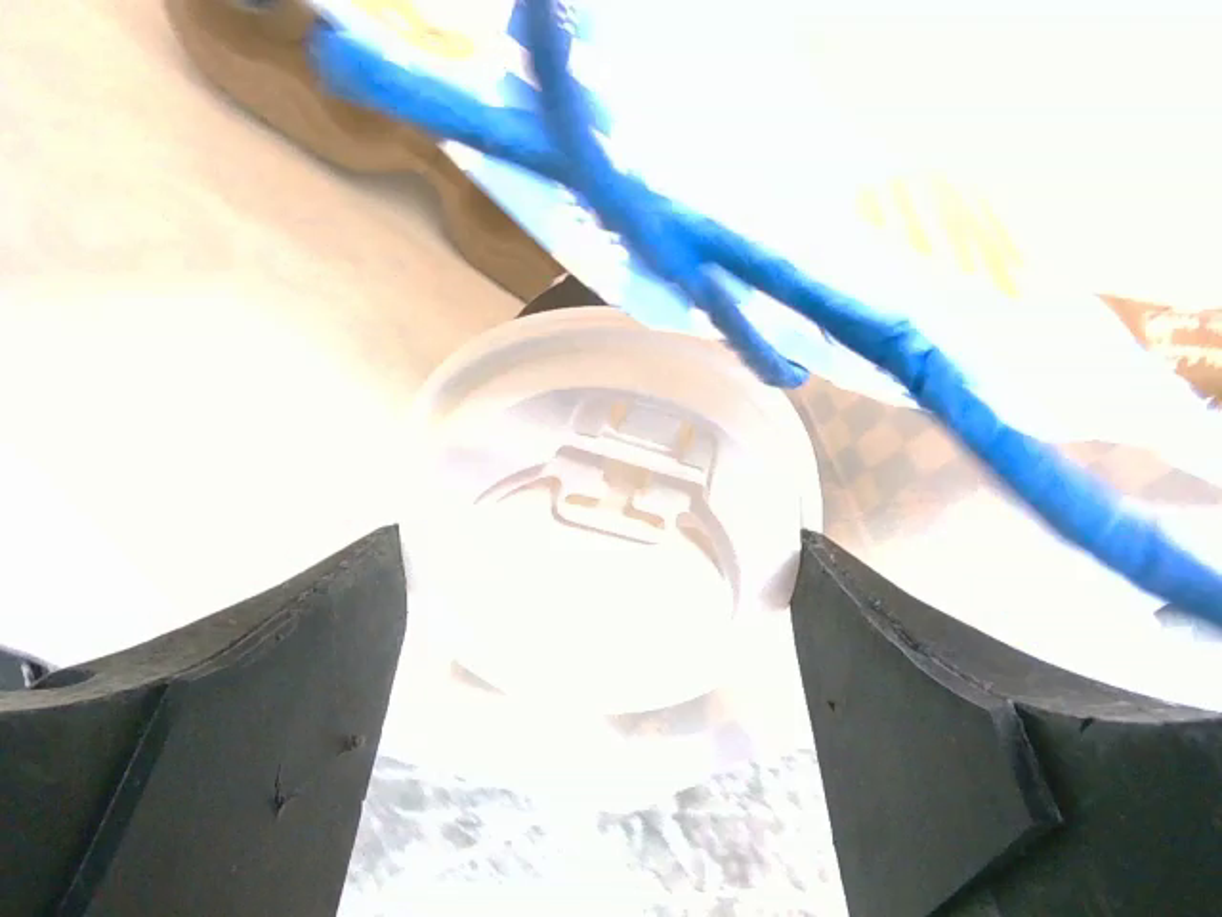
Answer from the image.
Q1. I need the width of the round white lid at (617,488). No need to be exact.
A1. 3 in.

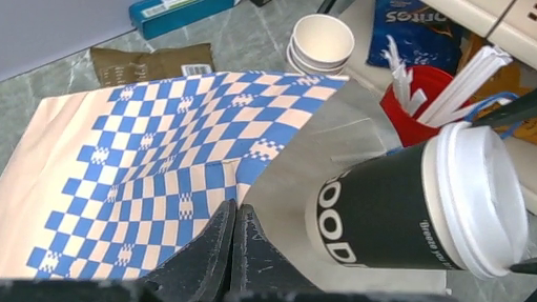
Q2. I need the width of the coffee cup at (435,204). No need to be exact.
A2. 3 in.

